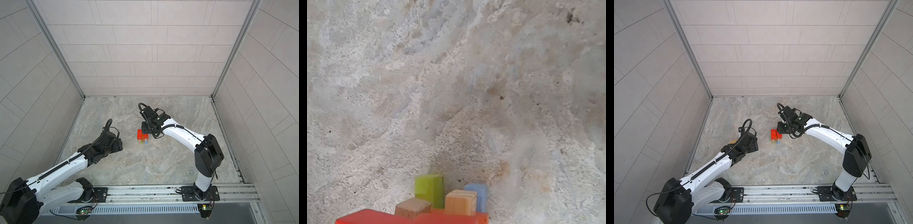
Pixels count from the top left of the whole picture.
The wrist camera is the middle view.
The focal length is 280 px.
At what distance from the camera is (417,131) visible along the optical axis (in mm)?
241

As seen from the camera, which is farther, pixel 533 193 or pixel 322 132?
pixel 322 132

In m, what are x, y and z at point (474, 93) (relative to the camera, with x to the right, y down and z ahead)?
(0.013, -0.011, 0.235)

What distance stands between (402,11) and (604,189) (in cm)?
20.8

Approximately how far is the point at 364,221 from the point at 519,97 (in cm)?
14.9

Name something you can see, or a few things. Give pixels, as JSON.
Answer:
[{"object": "light blue block", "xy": [476, 193]}]

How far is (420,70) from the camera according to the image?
0.812 feet

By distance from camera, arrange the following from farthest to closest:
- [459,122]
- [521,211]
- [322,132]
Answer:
[322,132]
[459,122]
[521,211]

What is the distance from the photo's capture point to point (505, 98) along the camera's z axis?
9.02 inches

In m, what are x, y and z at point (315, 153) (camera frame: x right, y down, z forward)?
(-0.135, 0.038, 0.260)

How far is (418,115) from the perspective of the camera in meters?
0.243

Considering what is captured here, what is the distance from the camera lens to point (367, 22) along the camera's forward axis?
0.264 meters

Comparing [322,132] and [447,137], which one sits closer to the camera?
[447,137]

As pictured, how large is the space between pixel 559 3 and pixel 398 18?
0.424 ft

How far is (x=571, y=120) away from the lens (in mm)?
217

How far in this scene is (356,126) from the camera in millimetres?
254

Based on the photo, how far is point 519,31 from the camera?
234 mm

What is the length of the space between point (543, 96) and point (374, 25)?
156 millimetres
